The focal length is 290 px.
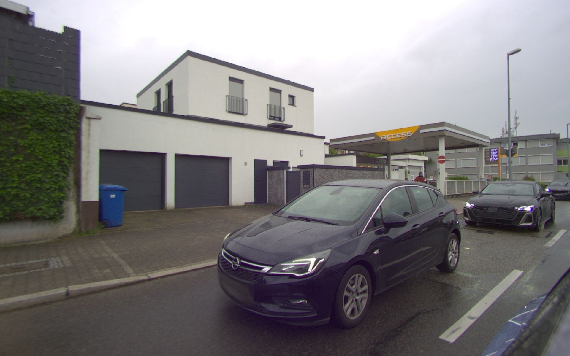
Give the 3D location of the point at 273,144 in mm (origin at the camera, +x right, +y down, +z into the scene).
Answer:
(-392, -1462, 14634)

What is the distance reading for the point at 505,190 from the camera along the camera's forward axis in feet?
34.1

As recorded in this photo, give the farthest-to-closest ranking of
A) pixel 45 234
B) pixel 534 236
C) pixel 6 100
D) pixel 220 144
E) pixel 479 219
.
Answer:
1. pixel 220 144
2. pixel 479 219
3. pixel 534 236
4. pixel 45 234
5. pixel 6 100

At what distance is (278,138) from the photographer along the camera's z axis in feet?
48.7

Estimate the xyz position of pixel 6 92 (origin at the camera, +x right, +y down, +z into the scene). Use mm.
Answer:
(-5503, -1588, 5900)

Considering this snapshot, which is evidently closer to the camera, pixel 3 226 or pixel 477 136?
pixel 3 226

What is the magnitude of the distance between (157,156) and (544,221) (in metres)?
12.8

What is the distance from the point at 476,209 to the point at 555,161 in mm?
63821

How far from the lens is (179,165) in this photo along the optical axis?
1182 cm

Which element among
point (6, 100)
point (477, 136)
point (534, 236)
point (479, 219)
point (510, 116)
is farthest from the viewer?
point (477, 136)

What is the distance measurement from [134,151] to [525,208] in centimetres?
1254

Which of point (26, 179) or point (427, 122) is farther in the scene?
point (427, 122)

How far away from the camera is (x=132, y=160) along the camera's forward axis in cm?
1067

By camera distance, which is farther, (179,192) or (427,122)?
(427,122)

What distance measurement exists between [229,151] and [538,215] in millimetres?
10825

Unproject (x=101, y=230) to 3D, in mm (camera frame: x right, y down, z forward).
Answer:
(-4366, 1302, 7179)

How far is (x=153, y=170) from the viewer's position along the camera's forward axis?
1114cm

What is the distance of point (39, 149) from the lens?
6.17 meters

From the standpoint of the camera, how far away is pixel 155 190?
36.6ft

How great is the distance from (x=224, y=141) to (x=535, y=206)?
1089cm

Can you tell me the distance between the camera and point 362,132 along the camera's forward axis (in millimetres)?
26007

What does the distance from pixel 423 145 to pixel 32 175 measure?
99.3 feet

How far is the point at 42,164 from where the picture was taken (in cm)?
620
